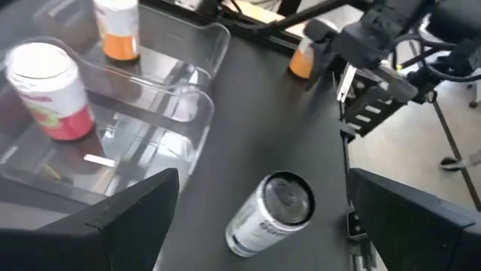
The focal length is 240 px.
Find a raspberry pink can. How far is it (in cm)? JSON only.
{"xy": [42, 68], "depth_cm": 26.3}
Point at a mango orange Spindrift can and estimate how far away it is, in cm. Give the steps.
Position in the image: (125, 32)
Opposite edges: (99, 30), (138, 29)
Size in the image = √((138 − 99)² + (30 − 29)²) = 39 px
Physical size ≈ 6.3 cm
Depth = focal length × physical size ÷ size in the image = 240 × 6.3 ÷ 39 = 38.8 cm
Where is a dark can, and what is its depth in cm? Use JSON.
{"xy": [274, 214], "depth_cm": 22.1}
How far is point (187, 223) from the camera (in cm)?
34.7
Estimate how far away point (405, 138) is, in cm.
207.0
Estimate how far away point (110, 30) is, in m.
0.407
